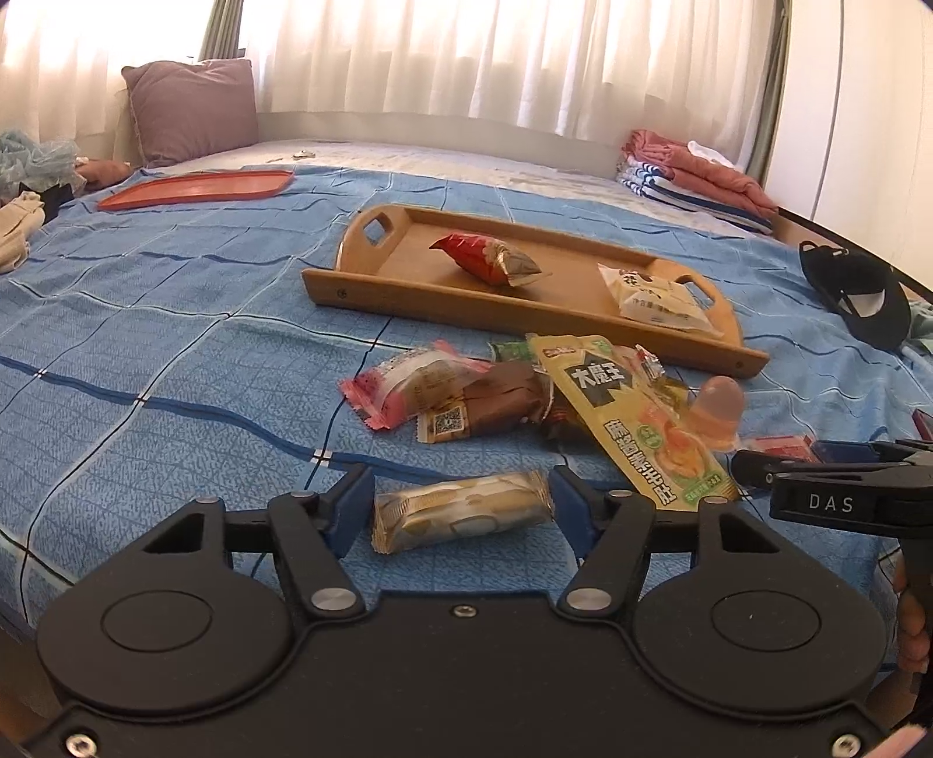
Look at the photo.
Distance from camera: which is greater, the black cap or the small red wrapper located at (x=490, y=259)?

the black cap

The small red wrapper located at (x=490, y=259) less wide than 5cm?

yes

How long is it, the small pink snack located at (x=390, y=393)? A rough figure will do.

about 6cm

